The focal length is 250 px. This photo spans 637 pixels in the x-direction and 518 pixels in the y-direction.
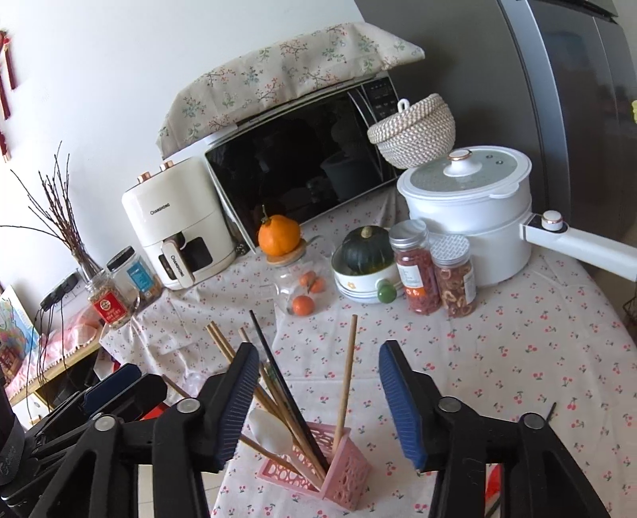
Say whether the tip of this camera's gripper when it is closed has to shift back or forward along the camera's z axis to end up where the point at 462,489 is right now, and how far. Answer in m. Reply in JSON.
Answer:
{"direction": "back", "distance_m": 0.084}

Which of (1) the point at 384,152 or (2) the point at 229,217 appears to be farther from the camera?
(2) the point at 229,217

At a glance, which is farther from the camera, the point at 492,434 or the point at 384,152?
the point at 384,152

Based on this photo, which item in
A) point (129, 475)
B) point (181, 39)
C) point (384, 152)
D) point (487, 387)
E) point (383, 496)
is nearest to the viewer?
point (129, 475)

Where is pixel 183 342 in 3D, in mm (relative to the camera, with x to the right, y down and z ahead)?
(-357, 194, 695)

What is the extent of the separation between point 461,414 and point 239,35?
103.8 cm

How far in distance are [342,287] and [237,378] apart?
46.5 centimetres

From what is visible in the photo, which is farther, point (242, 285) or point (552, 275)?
point (242, 285)

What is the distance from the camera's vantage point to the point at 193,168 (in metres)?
0.641

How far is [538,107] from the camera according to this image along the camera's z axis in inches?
16.05

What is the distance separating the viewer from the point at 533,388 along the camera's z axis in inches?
10.77

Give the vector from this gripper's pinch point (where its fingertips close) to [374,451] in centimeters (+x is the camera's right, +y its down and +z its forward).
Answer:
(6.5, 18.9, 18.0)

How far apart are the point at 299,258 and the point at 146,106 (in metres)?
0.719

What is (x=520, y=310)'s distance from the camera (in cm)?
37.7

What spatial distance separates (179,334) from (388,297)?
544mm

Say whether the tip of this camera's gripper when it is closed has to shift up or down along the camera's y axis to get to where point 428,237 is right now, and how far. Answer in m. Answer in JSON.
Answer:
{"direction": "up", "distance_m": 0.081}

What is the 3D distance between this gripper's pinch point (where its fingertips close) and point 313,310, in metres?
0.459

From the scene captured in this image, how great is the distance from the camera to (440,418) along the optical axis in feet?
0.231

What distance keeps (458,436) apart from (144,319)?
31.16 inches

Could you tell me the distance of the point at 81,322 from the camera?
71.2 cm

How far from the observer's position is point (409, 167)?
1.710 feet

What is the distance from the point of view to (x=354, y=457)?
261mm

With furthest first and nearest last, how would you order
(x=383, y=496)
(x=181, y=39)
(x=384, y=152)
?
(x=181, y=39)
(x=384, y=152)
(x=383, y=496)

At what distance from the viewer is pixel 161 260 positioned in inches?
25.97

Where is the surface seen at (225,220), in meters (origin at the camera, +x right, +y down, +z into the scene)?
(-0.244, -0.122, 0.731)

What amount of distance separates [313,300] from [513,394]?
0.428 m

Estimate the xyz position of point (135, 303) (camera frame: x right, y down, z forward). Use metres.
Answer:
(-0.504, 0.096, 0.688)
